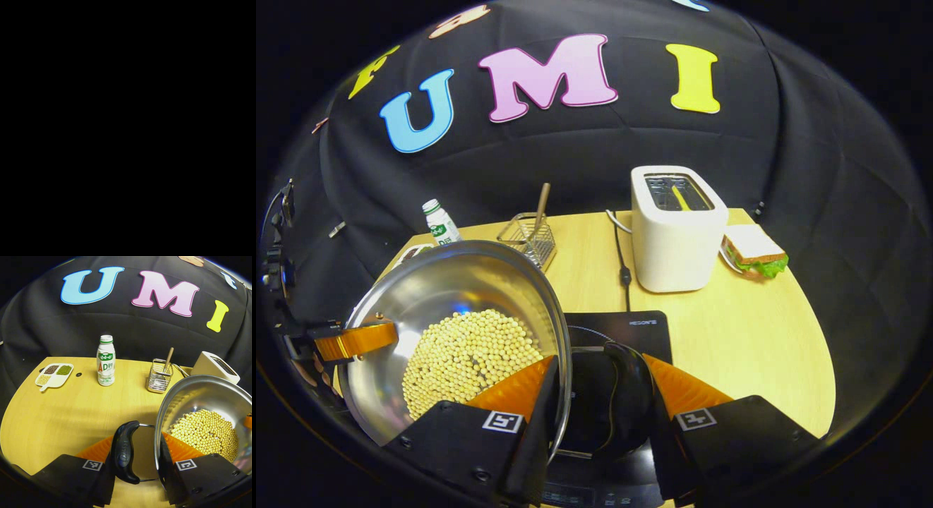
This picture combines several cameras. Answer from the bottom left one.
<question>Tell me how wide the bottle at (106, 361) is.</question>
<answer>2.4 inches.</answer>
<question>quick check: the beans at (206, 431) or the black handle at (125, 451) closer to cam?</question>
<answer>The black handle.</answer>
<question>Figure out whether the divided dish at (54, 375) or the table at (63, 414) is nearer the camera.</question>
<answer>The table.</answer>
